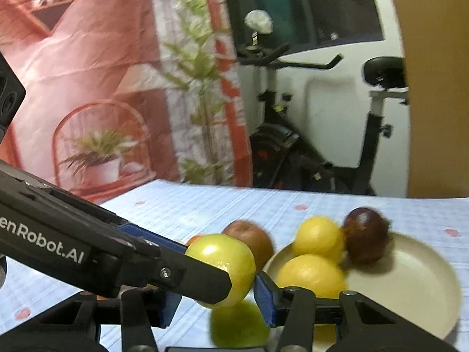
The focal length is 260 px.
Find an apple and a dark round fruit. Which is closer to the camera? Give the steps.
Apple: pixel (248, 232), depth ≈ 26.3 cm
Dark round fruit: pixel (366, 229), depth ≈ 22.6 cm
Depths: 22.6 < 26.3
Answer: dark round fruit
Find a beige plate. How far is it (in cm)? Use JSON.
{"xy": [413, 281], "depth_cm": 20.0}
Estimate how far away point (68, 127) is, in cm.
84.1
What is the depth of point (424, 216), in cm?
32.2
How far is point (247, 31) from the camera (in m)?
1.516
